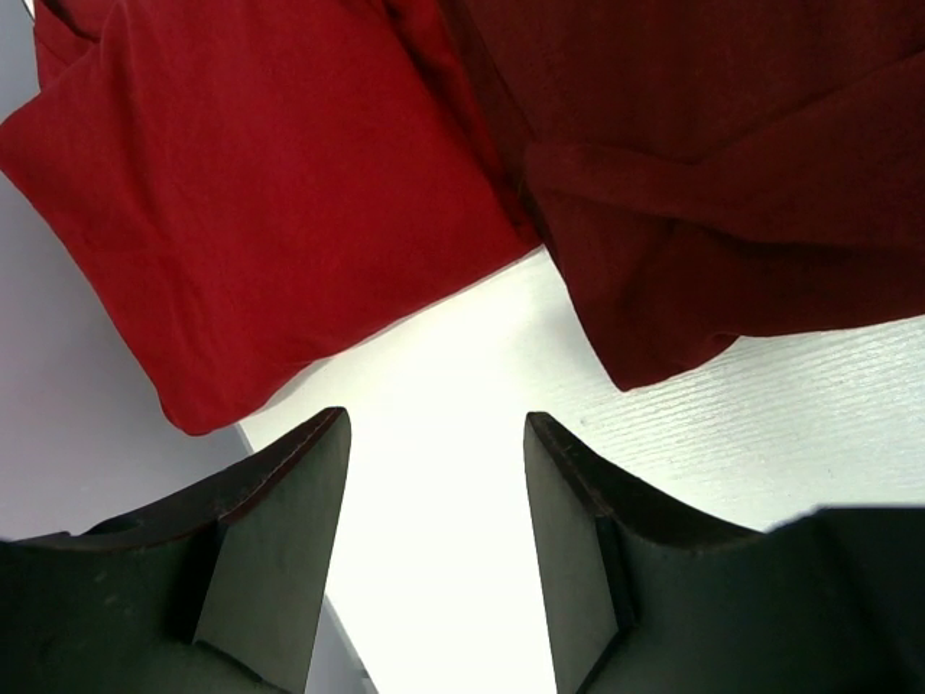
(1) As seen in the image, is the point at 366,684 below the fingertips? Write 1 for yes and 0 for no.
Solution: 1.
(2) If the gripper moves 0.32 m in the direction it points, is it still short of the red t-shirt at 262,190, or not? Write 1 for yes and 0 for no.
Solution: 0
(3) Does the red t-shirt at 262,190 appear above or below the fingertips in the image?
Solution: The red t-shirt at 262,190 appears above the fingertips in the image.
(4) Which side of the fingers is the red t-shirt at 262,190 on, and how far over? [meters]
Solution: About 0.081 m left, I think.
